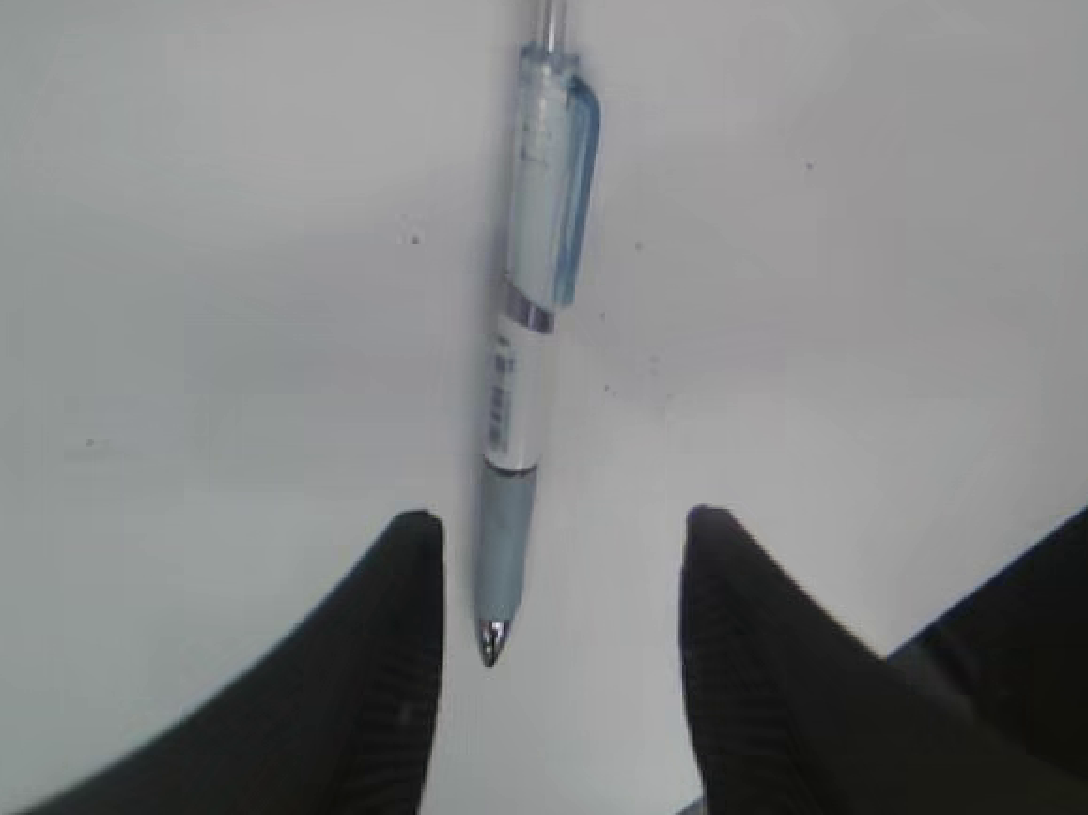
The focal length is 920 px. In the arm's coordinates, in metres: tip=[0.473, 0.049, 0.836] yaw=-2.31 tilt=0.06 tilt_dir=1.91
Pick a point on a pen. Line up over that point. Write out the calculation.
Pen: pixel (528, 308)
Spot straight below the gripper: (570, 335)
Error right in the image ≈ -0.008 m
Error up in the image ≈ 0.009 m
Image right, in the arm's axes = (cos(yaw), sin(yaw)) = (cos(-2.31), sin(-2.31)) = (-0.674, -0.739)
Image up, in the arm's axes = (-sin(yaw), cos(yaw)) = (0.739, -0.674)
Move = error right × image right + error up × image up = -0.008 × (-0.674, -0.739) + 0.009 × (0.739, -0.674) = (0.012, 0.000) m
Target = tip + move = (0.473, 0.049) + (0.012, 0.000) = (0.485, 0.049) m
Distance to move = √(0.012² + 0.000²) = 0.012 m
Lined up before moving (within 0.02 m)? 0.012 < 0.02, so yes
